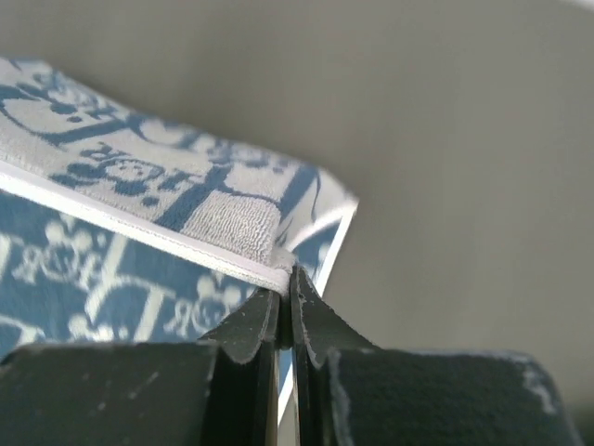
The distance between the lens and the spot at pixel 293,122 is 26.4cm.
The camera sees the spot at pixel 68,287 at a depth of 24.7cm.
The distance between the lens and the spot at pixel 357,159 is 26.4cm.
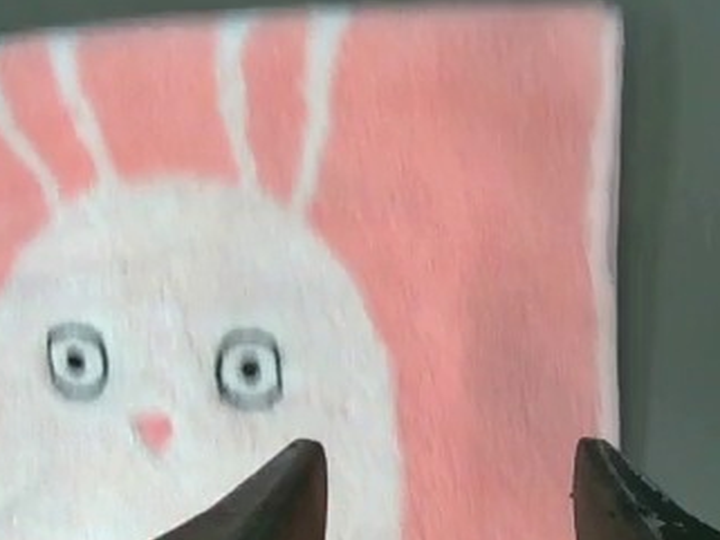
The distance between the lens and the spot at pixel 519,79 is 22.1cm.
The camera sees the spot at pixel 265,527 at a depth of 10.1cm.
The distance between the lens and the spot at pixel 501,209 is 22.2cm.
